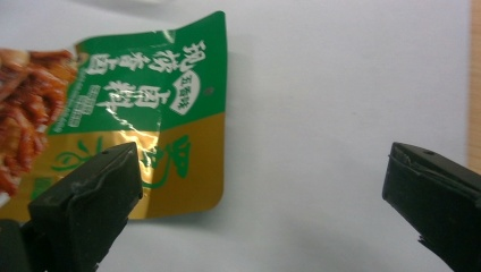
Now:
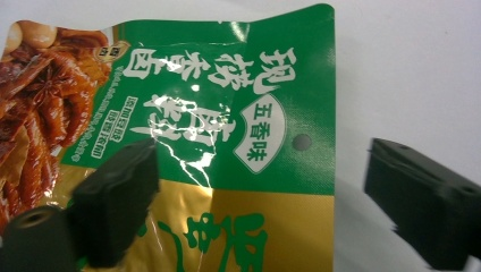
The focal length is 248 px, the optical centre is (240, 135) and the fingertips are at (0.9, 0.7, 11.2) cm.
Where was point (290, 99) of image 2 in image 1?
[203, 70]
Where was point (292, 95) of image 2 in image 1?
[203, 68]
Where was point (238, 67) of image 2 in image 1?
[170, 58]
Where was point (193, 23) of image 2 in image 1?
[135, 34]
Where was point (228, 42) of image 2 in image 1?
[162, 44]
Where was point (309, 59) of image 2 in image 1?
[213, 45]
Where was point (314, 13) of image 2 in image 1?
[214, 17]
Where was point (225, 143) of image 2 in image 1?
[163, 104]
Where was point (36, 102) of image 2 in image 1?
[20, 102]
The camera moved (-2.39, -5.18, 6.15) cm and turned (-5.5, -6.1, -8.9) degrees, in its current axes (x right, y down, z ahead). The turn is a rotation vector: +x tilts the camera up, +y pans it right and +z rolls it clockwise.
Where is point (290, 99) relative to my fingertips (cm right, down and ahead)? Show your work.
In image 1: (203, 70)
Lens distortion: small
Corrected for the turn = (203, 70) rotated by (5.5, 6.1, 8.9) degrees = (241, 41)
Disparity in y = 41 - 99 = -58 px
Pixels from centre = 41 - 135 = -94 px
Depth = (focal length × move down - pixels from centre × move ahead) / disparity = (248 × (-5.18) - (-94) × 6.15) / (-58) = (-1284.64 - (-578.1)) / (-58) = -706.54 / (-58) = 12.2 cm
Right of the camera = (x - centre x) × depth / focal length = (290 - 240) × 12.2 / 248 = 2.5 cm
Down from the camera = (y - centre y) × depth / focal length = (99 - 135) × 12.2 / 248 = -1.8 cm
Offset = (right, down, depth) - fingertips = (2.5, -1.8, 12.2) - (0.9, 0.7, 11.2) = (1.6, -2.5, 1.0) cm
Between the fingers? no
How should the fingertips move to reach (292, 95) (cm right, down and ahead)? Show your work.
In image 1: (203, 68)
Lens distortion: small
Corrected for the turn = (203, 68) rotated by (5.5, 6.1, 8.9) degrees = (242, 39)
Disparity in y = 39 - 95 = -56 px
Pixels from centre = 39 - 135 = -96 px
Depth = (focal length × move down - pixels from centre × move ahead) / disparity = (248 × (-5.18) - (-96) × 6.15) / (-56) = (-1284.64 - (-590.4)) / (-56) = -694.24 / (-56) = 12.4 cm
Right of the camera = (x - centre x) × depth / focal length = (292 - 240) × 12.4 / 248 = 2.6 cm
Down from the camera = (y - centre y) × depth / focal length = (95 - 135) × 12.4 / 248 = -2.0 cm
Offset = (right, down, depth) - fingertips = (2.6, -2.0, 12.4) - (0.9, 0.7, 11.2) = (1.7, -2.7, 1.2) cm
Between the fingers? no
